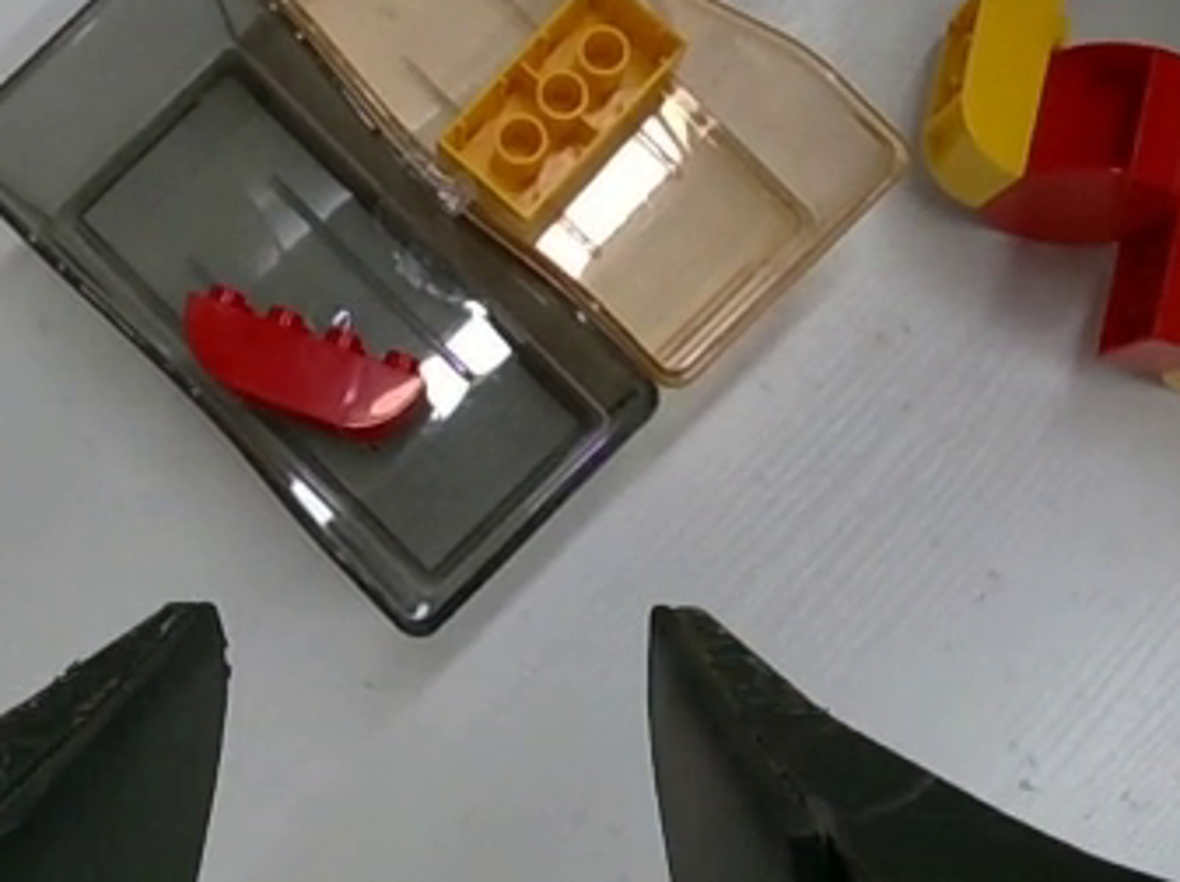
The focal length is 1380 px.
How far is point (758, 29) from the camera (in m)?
0.322
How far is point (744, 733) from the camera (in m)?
0.104
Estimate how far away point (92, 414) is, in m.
0.374
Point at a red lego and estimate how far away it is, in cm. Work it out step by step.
Location: (309, 376)
Endpoints: (183, 326), (418, 405)
Apparent size = √((418 − 183)² + (405 − 326)²) = 248 px
True size ≈ 6.2 cm
Distance = focal length × true size ÷ apparent size = 1380 × 6.2 ÷ 248 = 34.5 cm
